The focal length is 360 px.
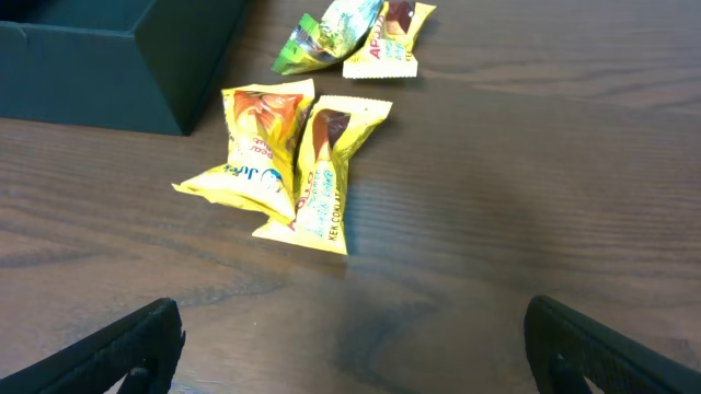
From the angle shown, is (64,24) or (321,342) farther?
(64,24)

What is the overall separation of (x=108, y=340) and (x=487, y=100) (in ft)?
0.909

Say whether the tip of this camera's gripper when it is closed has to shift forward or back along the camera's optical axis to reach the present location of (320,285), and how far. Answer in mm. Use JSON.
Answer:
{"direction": "forward", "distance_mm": 99}

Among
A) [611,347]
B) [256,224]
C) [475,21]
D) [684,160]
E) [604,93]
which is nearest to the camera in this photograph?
[611,347]

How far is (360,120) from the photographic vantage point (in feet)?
0.727

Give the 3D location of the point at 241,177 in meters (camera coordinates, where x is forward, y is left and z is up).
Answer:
(0.184, 0.055, 0.009)

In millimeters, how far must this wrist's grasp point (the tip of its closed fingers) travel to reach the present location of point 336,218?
104

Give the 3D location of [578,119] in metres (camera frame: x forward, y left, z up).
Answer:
(0.268, -0.176, 0.058)

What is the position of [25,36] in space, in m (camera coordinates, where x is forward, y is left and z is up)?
(0.184, 0.167, 0.083)

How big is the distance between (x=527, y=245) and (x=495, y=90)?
0.134 m

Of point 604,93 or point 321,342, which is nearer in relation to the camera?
point 321,342

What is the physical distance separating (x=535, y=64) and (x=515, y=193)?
14.0 cm

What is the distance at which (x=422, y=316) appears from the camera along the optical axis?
0.187m

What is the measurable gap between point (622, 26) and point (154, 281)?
443 millimetres

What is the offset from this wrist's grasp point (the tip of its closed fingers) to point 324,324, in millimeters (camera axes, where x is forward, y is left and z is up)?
(88, 11, -32)

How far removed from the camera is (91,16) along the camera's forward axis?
1.021ft

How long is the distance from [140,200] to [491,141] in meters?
0.236

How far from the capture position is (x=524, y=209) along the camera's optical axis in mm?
224

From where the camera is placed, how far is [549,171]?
0.241m

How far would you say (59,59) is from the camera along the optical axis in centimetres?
19.4

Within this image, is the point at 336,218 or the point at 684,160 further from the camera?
the point at 684,160

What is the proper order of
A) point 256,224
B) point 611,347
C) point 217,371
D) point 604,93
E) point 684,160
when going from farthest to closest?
point 604,93
point 684,160
point 256,224
point 217,371
point 611,347

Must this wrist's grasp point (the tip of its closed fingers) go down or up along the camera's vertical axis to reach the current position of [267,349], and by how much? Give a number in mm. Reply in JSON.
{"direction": "down", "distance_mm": 42}

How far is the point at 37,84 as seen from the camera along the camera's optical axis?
0.213 meters

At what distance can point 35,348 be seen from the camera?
0.172 meters

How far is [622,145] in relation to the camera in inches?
10.08

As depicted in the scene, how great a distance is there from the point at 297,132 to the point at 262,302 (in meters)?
0.103
